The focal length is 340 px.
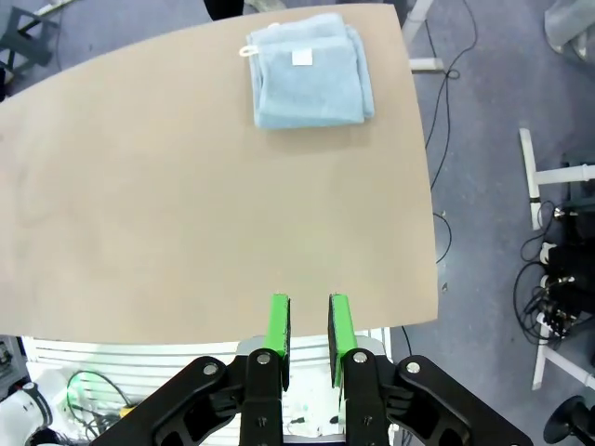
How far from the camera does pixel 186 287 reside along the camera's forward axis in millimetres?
569

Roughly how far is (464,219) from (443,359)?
0.68 m

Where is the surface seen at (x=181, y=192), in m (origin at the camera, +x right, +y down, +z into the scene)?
(-0.205, -0.065, 0.560)

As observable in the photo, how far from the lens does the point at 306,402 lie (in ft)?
2.26

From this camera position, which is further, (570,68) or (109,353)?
(570,68)

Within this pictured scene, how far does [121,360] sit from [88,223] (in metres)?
0.38

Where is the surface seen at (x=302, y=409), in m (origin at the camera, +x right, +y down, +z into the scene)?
(0.007, 0.409, 0.695)

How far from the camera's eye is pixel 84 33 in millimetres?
1453

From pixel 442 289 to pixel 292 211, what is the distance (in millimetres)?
1150

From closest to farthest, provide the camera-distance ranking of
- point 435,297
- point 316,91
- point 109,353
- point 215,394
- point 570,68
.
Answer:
point 215,394 → point 316,91 → point 435,297 → point 109,353 → point 570,68

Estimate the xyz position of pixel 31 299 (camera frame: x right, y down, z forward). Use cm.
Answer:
(-61.9, 16.1, 58.8)

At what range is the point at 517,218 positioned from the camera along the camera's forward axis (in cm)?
139.7

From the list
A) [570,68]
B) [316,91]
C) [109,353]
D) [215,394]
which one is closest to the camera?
[215,394]

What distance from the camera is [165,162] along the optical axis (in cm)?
55.8

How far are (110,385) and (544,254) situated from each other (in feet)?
6.04

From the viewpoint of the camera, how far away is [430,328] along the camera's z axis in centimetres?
145.2

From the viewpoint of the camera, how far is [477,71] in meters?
1.35

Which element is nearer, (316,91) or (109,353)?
(316,91)

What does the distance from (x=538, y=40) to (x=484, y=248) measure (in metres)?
1.25

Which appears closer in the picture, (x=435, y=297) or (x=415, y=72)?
(x=435, y=297)

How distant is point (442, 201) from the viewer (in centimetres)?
141.2

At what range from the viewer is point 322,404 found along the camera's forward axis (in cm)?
61.2

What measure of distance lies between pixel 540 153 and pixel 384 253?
55.55 inches
